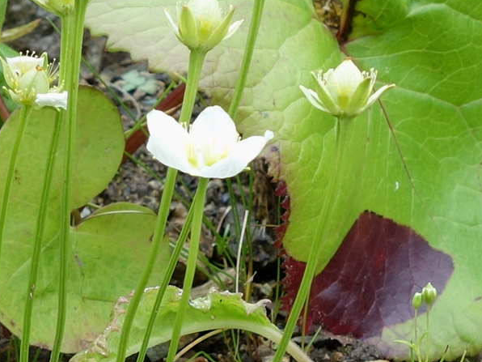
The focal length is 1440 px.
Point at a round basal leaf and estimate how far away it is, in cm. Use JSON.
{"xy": [82, 237], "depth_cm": 41.6}
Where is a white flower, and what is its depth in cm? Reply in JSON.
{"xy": [203, 144], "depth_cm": 29.8}
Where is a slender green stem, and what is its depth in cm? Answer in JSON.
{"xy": [137, 294], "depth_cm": 30.1}
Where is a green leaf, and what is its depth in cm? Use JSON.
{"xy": [108, 343], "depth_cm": 36.0}
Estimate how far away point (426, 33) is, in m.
0.45
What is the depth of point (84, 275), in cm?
41.7
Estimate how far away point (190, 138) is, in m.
0.30
